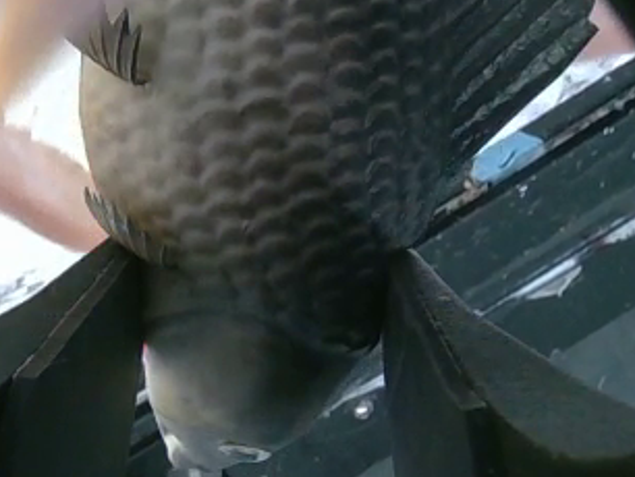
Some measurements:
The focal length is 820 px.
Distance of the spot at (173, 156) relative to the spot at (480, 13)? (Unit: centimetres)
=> Approximately 5.1 cm.
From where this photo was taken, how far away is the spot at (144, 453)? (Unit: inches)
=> That's 17.7 in.
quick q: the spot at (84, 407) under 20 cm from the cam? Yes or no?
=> Yes
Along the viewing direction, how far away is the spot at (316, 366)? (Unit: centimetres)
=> It's about 13.8 cm away.
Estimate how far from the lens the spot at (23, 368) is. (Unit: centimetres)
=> Looks like 8.7 cm.
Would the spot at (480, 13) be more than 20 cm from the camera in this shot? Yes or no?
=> No
